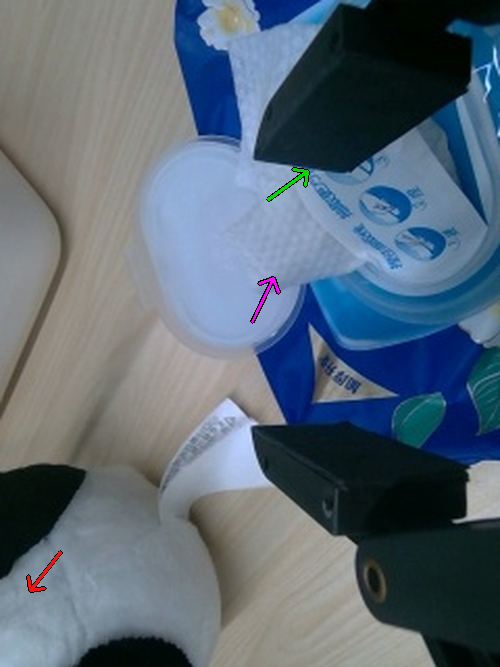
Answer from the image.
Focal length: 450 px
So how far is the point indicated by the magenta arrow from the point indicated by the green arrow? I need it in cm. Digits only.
3.7

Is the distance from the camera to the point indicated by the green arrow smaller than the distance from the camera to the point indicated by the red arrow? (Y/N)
Y

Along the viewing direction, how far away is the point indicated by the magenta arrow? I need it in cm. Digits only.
15.6

